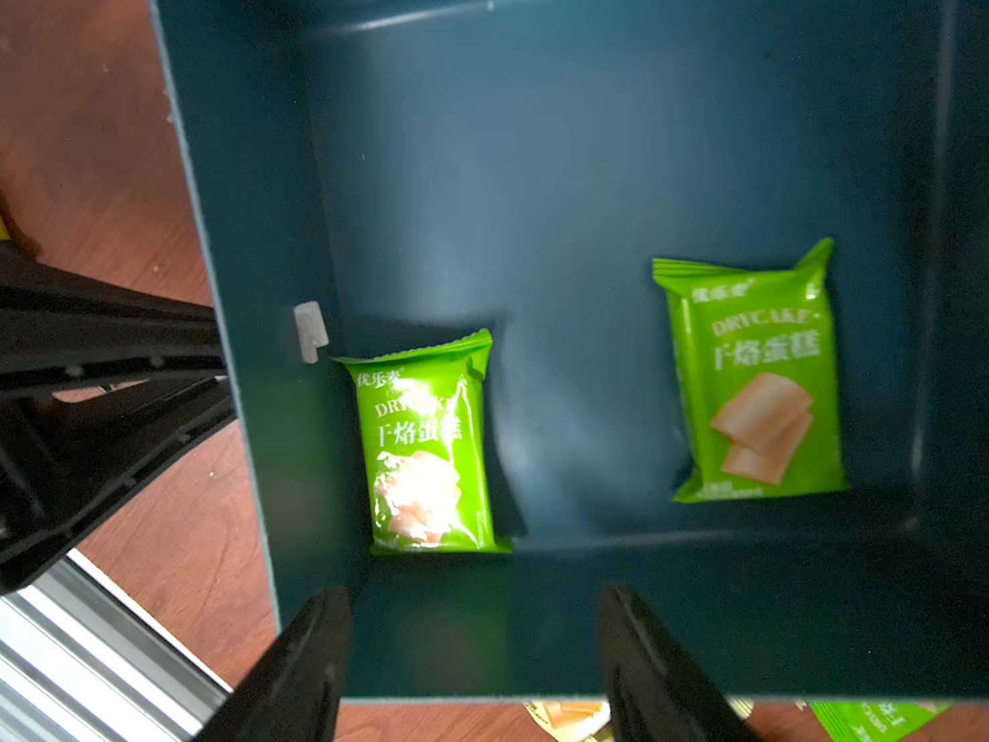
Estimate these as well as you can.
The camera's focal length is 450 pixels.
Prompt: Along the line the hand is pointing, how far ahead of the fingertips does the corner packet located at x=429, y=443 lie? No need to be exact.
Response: About 9 cm

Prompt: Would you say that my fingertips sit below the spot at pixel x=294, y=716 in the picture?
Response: Nope

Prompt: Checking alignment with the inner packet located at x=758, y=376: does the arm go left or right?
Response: Right

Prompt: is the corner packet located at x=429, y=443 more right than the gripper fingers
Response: Nope

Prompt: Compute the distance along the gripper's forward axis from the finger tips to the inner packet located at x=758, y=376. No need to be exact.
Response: About 9 cm

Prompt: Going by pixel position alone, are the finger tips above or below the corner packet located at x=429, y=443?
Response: Below

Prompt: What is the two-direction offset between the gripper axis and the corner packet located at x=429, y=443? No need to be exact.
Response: Left: 2 cm / down: 2 cm

